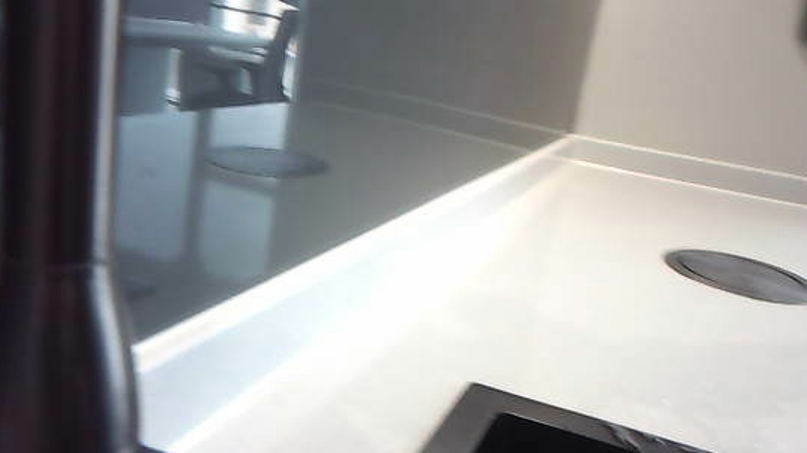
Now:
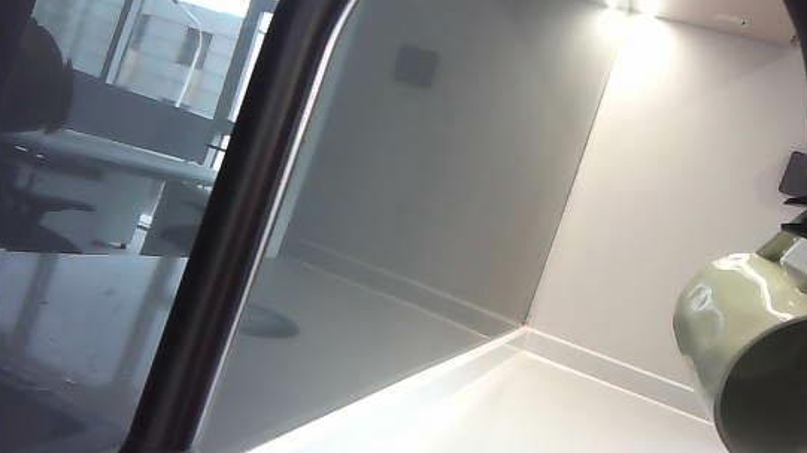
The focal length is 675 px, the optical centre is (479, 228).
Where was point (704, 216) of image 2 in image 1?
out of view
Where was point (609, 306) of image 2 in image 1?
[661, 95]
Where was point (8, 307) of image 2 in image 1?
out of view
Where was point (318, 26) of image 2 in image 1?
out of view
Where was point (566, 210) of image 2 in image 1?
out of view
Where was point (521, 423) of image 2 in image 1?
[579, 229]
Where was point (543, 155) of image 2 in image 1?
out of view
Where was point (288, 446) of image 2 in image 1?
[317, 274]
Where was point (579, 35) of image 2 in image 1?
out of view
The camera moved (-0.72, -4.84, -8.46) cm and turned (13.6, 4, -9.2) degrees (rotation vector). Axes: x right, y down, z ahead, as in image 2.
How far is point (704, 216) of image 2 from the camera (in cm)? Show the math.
Same point in image 1: out of view, so can't triangulate
Depth ≈ 122.4 cm
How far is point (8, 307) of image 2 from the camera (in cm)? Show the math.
Same point in image 1: out of view, so can't triangulate
Depth ≈ 27.7 cm
